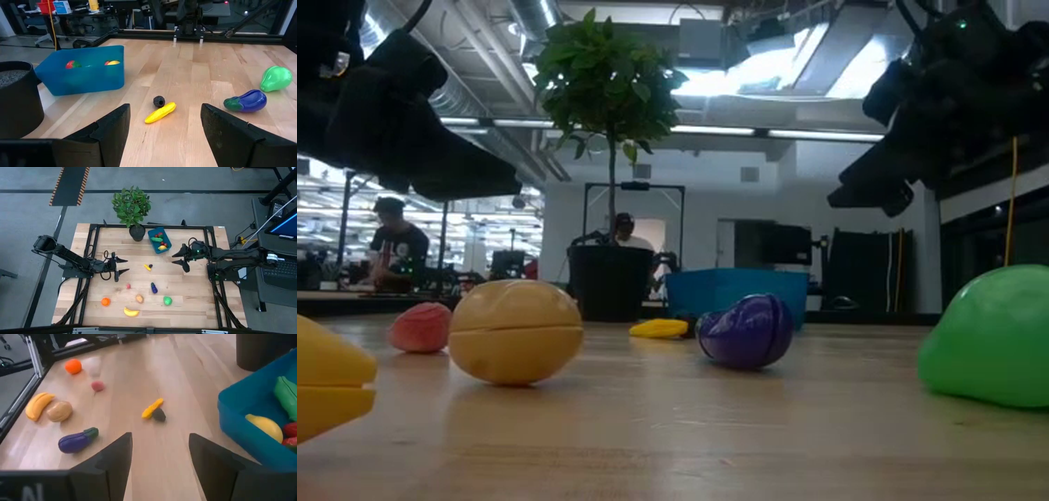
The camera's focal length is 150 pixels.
Can you tell how far the green cucumber seen at (285, 392) is from the camera, in centimeters? Roughly is fine. Say it as you would aloud. Twenty-three centimetres.
In this wrist-cam shot, is the green cucumber seen at (285, 392) right of the fingers? Yep.
I'm the arm. In my wrist camera, how far is the green cucumber seen at (285, 392) above or below where I'm pointing, in centimeters? Roughly is fine. Say it as you would aloud. Up one centimetre.
